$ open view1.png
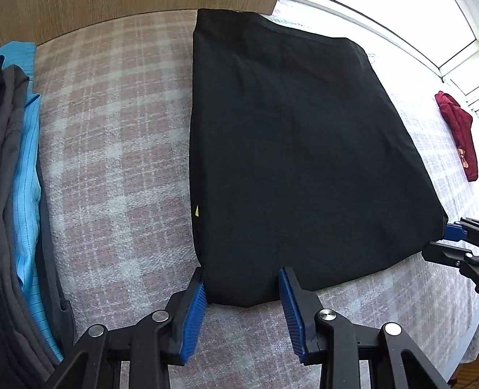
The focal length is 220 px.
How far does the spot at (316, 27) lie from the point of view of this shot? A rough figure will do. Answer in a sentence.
The range from the camera to the spot at (316, 27) is 27 cm.

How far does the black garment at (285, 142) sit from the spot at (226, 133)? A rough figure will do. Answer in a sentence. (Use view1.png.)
Measured point to point, the spot at (226, 133) and the black garment at (285, 142) are 4 cm apart.

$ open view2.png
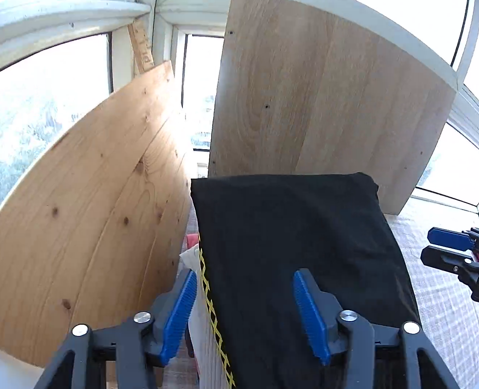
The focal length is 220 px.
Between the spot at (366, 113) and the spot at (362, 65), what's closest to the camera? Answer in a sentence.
The nearer to the camera, of the spot at (366, 113) and the spot at (362, 65), is the spot at (362, 65).

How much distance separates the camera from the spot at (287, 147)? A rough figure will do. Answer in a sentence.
By my estimate, the spot at (287, 147) is 40 cm from the camera.

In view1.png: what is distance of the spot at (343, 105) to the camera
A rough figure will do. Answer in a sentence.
The depth at the spot at (343, 105) is 19 cm.

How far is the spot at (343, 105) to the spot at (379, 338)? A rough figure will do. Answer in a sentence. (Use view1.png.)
The spot at (343, 105) and the spot at (379, 338) are 20 cm apart.

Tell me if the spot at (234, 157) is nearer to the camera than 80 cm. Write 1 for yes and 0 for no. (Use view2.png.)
1

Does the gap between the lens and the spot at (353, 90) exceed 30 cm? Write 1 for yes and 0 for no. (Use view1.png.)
0

